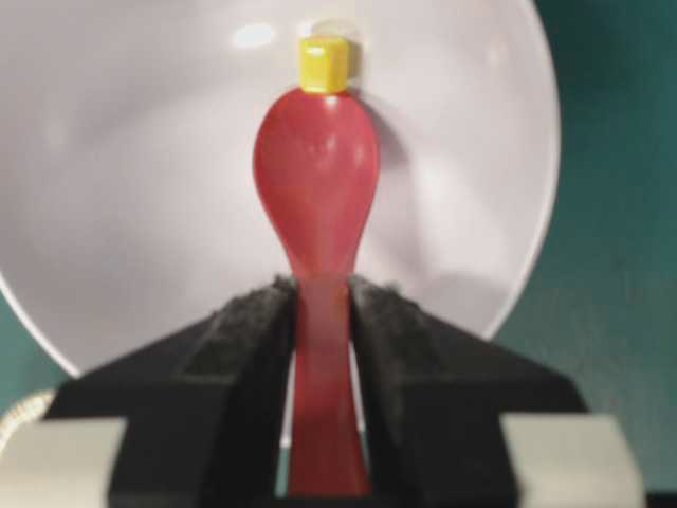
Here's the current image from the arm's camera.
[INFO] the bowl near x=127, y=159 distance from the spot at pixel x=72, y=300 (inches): 2
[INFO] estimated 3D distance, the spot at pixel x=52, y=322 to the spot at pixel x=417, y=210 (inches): 4
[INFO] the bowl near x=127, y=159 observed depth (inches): 9
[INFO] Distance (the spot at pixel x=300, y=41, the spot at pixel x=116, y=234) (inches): 3
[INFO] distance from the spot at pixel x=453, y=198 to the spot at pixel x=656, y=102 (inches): 3
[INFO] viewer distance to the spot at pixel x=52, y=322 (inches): 8
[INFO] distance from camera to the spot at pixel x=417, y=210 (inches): 8
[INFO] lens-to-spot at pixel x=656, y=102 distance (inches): 9
